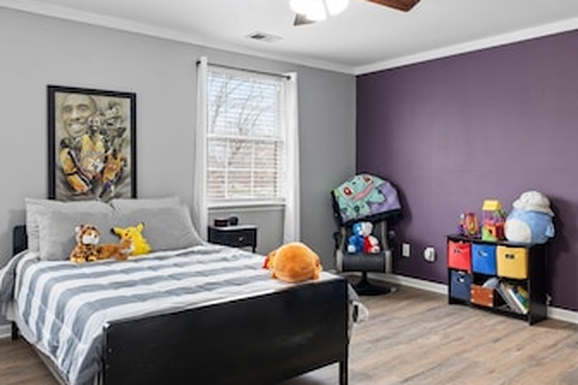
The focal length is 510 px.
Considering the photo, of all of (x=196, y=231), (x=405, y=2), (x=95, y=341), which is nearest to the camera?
(x=95, y=341)

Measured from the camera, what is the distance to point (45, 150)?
394 centimetres

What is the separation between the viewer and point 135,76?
436 cm

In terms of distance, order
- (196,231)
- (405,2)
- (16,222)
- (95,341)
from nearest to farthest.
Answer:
(95,341) < (405,2) < (16,222) < (196,231)

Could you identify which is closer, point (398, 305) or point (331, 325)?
point (331, 325)

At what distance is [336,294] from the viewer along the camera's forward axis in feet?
9.71

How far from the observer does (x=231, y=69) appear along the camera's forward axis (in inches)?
196

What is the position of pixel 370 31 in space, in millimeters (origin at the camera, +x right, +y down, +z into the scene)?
(727, -1424, 4468)

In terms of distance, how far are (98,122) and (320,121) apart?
2443mm

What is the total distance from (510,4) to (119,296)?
10.9 ft

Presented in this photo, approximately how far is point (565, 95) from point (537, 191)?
840 millimetres

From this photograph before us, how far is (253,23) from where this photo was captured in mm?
4246

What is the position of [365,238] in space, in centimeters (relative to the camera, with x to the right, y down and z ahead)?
(79, 46, 526)

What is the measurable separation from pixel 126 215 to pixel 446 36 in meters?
3.19

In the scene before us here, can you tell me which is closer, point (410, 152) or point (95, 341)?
point (95, 341)

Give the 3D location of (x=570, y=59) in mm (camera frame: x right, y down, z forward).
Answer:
(2336, -1108, 4156)

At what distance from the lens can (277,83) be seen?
5.35 metres

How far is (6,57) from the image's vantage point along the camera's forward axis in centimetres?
376

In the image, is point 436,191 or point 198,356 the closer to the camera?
point 198,356

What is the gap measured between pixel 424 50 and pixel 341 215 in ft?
6.32

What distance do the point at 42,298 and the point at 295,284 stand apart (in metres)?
1.43

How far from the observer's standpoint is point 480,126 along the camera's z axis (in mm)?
4809

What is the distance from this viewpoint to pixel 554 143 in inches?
169
